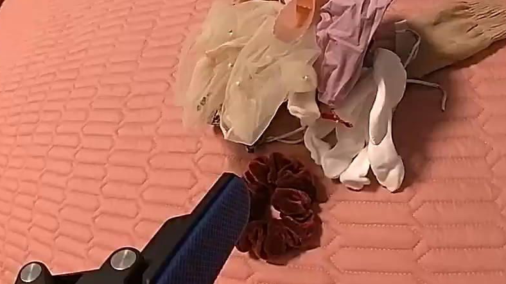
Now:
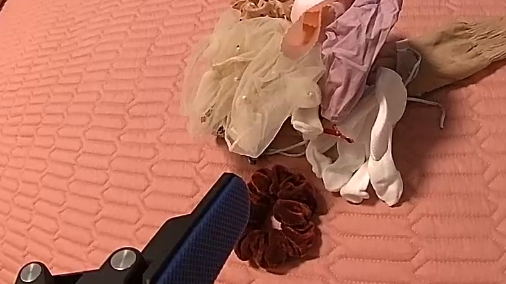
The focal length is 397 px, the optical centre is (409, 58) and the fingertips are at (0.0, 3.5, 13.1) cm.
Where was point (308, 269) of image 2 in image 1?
[309, 260]
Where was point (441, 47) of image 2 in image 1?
[440, 27]
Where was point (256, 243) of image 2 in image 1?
[255, 234]
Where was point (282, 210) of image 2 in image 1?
[280, 199]
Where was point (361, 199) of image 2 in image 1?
[362, 185]
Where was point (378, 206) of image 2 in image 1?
[379, 192]
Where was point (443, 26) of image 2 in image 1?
[442, 6]
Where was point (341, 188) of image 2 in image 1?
[340, 174]
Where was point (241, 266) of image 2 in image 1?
[241, 258]
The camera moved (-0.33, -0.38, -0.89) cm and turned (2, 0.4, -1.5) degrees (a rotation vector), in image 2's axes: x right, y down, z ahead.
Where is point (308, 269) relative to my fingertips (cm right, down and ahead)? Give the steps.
Match in image 1: (309, 260)
Lens distortion: too large to triangulate
Estimated depth ≈ 24.3 cm
Right of the camera ≈ -7.1 cm
Down from the camera ≈ 14.8 cm
Offset = (right, down, depth) - fingertips = (-7.1, 14.8, 24.3) - (0.0, 3.5, 13.1) = (-7.1, 11.3, 11.2) cm
Between the fingers? no
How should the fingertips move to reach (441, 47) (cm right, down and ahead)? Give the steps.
Match in image 1: (440, 27)
Lens distortion: small
With the camera's turn undone = (440, 27) rotated by (-2, -0.4, 1.5) degrees = (438, 42)
Disparity in y = 42 - 47 = -5 px, too small to triangulate
Estimated depth ≈ 34.6 cm
Right of the camera = (x - centre x) · depth / focal length = (441 - 409) · 34.6 / 397 = 2.8 cm
Down from the camera = (y - centre y) · depth / focal length = (47 - 58) · 34.6 / 397 = -1.0 cm
Offset = (right, down, depth) - fingertips = (2.8, -1.0, 34.6) - (0.0, 3.5, 13.1) = (2.8, -4.5, 21.5) cm
Between the fingers? no
